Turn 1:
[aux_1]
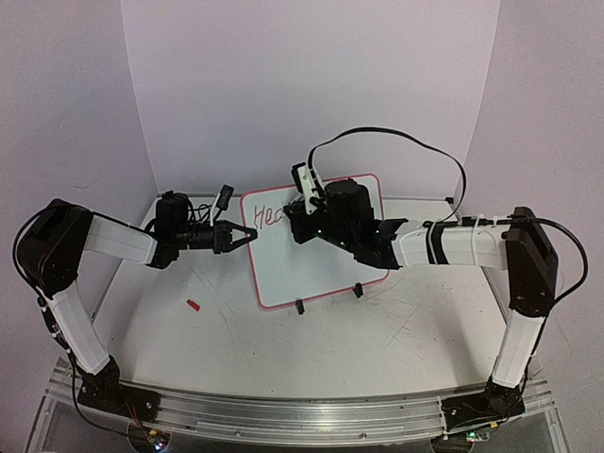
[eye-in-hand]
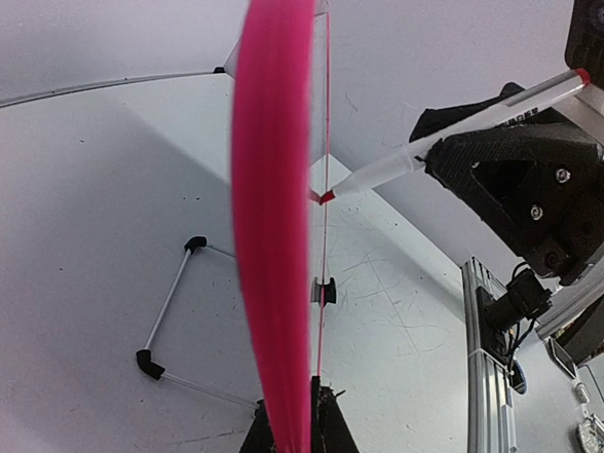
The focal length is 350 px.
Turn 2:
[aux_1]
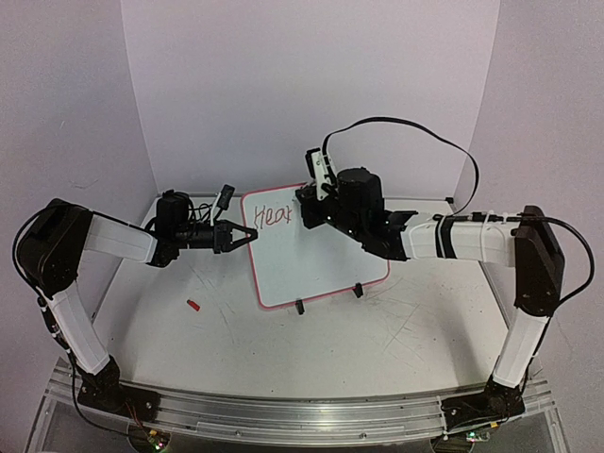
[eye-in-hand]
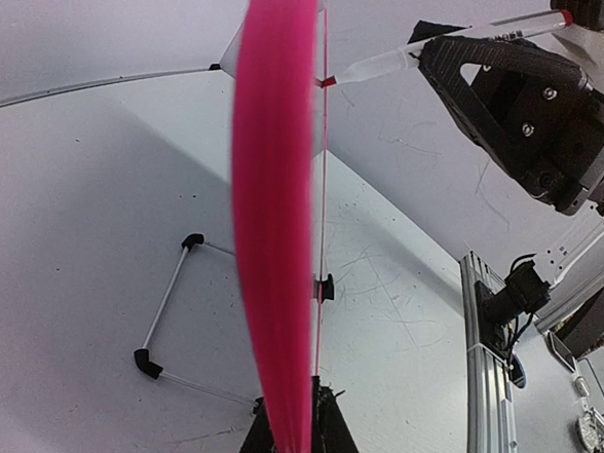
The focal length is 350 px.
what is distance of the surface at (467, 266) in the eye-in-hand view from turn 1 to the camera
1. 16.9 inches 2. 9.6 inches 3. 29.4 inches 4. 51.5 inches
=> 3. 29.4 inches
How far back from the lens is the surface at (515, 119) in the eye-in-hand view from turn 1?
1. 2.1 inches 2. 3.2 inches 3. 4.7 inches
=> 3. 4.7 inches
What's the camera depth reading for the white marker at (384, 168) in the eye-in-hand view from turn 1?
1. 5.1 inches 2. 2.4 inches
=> 1. 5.1 inches
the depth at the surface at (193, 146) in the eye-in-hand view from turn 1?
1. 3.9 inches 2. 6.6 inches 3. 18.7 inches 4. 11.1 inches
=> 3. 18.7 inches
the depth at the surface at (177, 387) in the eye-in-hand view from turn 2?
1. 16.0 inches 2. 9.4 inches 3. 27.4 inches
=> 2. 9.4 inches
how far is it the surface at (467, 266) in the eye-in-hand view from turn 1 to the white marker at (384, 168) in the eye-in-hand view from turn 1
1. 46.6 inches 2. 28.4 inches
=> 2. 28.4 inches
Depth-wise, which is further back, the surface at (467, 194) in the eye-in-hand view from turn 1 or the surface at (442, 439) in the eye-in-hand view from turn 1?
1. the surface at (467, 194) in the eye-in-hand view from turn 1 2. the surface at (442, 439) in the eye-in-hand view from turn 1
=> 2. the surface at (442, 439) in the eye-in-hand view from turn 1
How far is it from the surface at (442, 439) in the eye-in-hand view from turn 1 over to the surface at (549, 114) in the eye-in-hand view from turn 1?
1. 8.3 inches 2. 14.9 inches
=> 2. 14.9 inches
